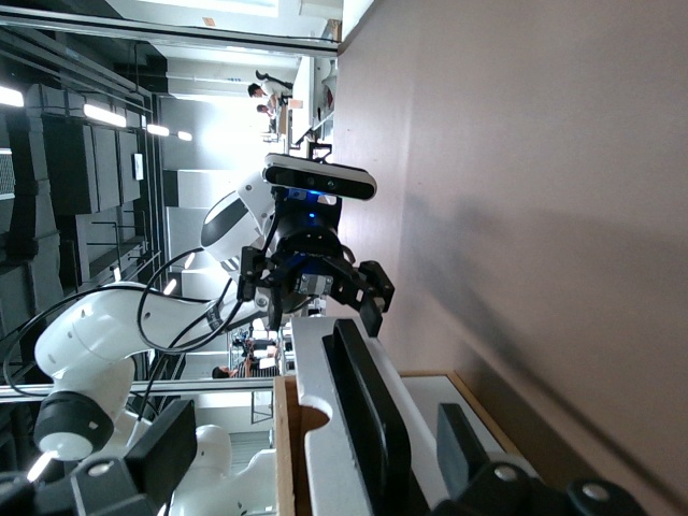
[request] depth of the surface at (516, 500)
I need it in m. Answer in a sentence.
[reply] In camera coordinates, the surface at (516, 500) has a depth of 0.095 meters.
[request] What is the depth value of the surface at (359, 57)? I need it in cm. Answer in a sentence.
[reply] Looking through the camera, the surface at (359, 57) is about 101.2 centimeters away.
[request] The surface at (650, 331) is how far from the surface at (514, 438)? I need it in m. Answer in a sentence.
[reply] The surface at (514, 438) and the surface at (650, 331) sit about 0.172 meters from each other.
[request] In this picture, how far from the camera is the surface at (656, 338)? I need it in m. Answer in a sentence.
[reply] The camera is separated from the surface at (656, 338) by 0.221 meters.
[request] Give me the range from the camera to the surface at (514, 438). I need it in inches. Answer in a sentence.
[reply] The distance from the camera to the surface at (514, 438) is 13.9 inches.
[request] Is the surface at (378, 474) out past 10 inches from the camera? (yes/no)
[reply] No
